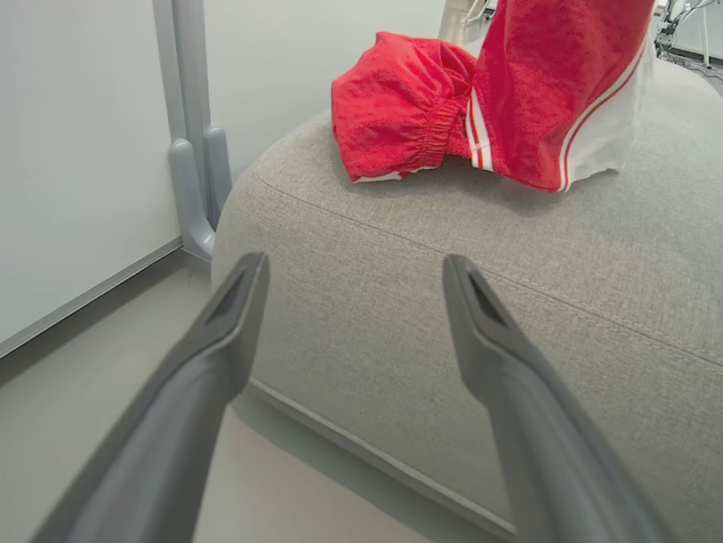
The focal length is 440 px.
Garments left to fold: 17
Question: What's the as-the-crow-flies distance from the clothing at (539, 71) to the spot at (100, 157)? Report lengths in inches.
Answer: 19.5

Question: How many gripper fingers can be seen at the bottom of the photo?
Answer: There are two gripper fingers.

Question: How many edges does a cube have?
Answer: A cube has twelve edges.

Question: If I'm looking through this camera, how far away is the clothing at (539, 71)? Report lengths in inches.
Answer: 11.2

Question: What's the z-distance of the spot at (100, 157) from the camera? Report lengths in inches.
Answer: 20.0

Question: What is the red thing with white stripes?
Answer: A piece of clothing

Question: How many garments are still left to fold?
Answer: 17 garments

Question: what is distance of the spot at (46, 157) to the camera
Report lengths in inches.
Answer: 17.7

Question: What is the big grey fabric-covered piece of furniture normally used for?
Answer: Sitting on

